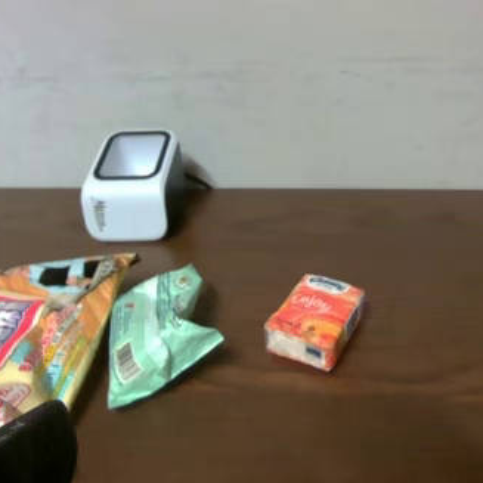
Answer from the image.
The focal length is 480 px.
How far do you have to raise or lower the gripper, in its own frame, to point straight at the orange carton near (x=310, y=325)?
down 10.5 cm
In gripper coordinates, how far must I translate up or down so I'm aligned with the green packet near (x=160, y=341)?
down 10.4 cm
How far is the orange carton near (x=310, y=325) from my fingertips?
about 23.6 cm
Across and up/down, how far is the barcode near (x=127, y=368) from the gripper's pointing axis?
left 11.8 cm; down 11.9 cm
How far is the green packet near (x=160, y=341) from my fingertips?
about 23.7 cm
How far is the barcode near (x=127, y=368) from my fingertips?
about 24.6 cm
